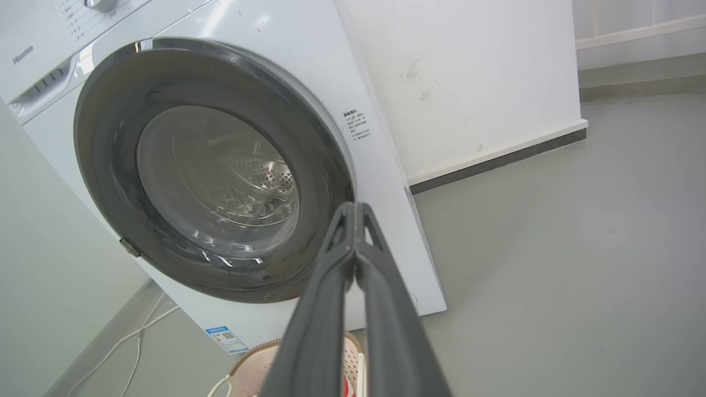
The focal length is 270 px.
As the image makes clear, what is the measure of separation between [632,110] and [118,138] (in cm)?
163.7

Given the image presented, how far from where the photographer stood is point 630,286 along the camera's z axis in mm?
538

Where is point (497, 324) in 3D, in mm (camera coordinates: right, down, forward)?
(323, 283, 592)

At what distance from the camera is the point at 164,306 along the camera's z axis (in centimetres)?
122.0

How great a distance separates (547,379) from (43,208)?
170.7 cm

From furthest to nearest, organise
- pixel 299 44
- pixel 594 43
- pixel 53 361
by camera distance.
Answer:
pixel 594 43 > pixel 53 361 > pixel 299 44

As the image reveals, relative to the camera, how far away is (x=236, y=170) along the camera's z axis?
54.0 centimetres

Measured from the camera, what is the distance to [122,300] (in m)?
1.228

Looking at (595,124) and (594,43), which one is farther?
(594,43)

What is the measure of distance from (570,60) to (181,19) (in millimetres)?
1141

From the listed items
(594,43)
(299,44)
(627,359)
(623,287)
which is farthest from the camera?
(594,43)

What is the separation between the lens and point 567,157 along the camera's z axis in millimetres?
963

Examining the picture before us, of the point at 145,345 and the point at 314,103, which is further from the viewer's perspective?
the point at 145,345

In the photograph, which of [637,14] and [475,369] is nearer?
[475,369]

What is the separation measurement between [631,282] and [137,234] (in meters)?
1.021

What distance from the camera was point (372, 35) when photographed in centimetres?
89.1

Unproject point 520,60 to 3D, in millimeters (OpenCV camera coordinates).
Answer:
(580, -461, 910)

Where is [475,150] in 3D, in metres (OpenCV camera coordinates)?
(0.484, -0.177, 1.055)

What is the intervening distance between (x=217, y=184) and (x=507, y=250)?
0.749m

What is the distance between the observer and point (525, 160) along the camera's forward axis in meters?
1.046

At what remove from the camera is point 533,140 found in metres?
1.009

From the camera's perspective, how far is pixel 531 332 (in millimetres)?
549

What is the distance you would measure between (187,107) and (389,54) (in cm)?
70.1
